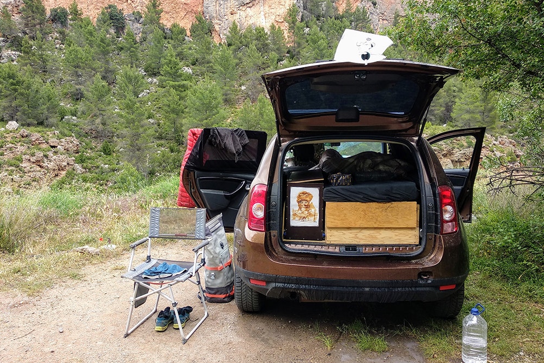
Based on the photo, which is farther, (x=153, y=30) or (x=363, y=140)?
(x=153, y=30)

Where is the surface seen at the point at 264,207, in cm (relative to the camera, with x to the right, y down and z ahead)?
(-6, 19, 278)

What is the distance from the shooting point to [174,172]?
2507 centimetres

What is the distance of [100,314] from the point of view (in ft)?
11.1

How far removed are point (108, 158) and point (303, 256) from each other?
30312mm

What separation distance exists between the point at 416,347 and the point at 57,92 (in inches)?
1497

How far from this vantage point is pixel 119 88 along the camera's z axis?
3338cm

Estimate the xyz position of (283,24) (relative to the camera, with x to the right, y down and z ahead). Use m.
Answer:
(1.95, -26.76, 64.16)

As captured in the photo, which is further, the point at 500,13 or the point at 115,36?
the point at 115,36

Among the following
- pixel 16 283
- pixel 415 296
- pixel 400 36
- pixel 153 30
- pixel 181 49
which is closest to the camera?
pixel 415 296

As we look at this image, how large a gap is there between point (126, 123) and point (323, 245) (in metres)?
28.6

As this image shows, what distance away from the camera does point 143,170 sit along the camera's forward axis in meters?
26.9

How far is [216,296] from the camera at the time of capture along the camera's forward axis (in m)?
3.50

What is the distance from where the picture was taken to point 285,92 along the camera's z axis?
2.84 m

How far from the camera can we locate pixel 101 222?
21.9ft

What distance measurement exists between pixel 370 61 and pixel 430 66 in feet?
1.36

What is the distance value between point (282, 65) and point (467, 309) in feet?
123

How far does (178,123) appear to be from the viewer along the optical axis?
2961 cm

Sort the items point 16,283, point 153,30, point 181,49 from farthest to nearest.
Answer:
point 153,30 → point 181,49 → point 16,283

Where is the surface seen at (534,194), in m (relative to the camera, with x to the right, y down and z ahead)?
(3.43, 0.16, 4.92)

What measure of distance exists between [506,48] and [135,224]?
5976 millimetres

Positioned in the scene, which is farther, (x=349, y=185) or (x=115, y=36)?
(x=115, y=36)

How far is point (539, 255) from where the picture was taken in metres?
3.83
